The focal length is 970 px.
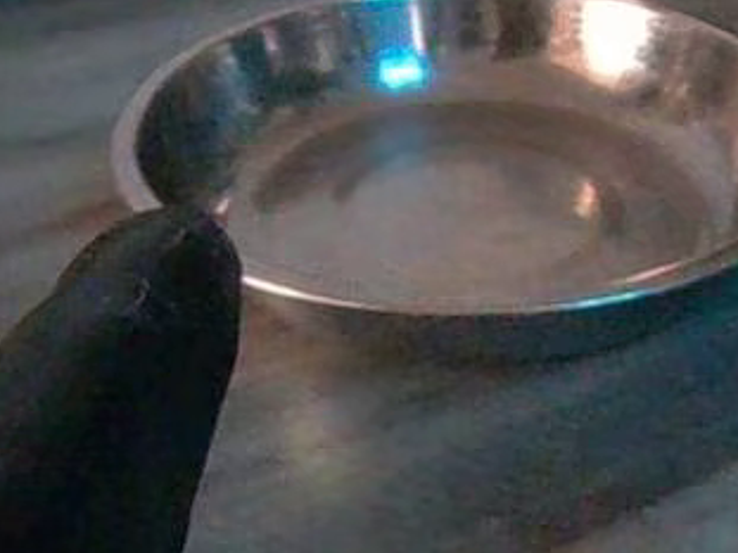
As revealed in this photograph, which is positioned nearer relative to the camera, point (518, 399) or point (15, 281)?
point (518, 399)

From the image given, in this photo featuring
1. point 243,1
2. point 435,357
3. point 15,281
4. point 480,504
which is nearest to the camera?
point 480,504

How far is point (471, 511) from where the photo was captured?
0.16m

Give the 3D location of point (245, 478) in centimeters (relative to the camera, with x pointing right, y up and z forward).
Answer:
(-2.0, -3.4, 16.7)

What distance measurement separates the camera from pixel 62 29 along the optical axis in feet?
1.11

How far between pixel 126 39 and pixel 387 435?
0.21 metres

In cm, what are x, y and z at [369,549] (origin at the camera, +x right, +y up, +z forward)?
(0.0, -4.2, 15.4)

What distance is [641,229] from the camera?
0.22 meters

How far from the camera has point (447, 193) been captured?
0.773 ft

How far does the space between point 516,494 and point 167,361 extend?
0.299 feet

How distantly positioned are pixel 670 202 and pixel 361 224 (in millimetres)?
74

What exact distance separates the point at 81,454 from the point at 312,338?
4.96 inches

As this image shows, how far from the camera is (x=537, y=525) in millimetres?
155

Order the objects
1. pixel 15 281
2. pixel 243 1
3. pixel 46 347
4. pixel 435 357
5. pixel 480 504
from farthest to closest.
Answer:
pixel 243 1, pixel 15 281, pixel 435 357, pixel 480 504, pixel 46 347

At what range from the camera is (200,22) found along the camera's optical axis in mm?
336

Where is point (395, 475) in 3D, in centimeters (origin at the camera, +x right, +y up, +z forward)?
(0.5, -3.3, 16.5)

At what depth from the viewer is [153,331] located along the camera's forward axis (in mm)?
82

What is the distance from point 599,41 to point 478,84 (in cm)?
3.7

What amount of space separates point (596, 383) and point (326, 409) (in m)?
0.05

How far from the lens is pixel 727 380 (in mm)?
176

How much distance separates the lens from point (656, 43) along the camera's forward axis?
24.9cm

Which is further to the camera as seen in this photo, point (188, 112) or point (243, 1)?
point (243, 1)

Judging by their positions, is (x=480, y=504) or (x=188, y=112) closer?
(x=480, y=504)
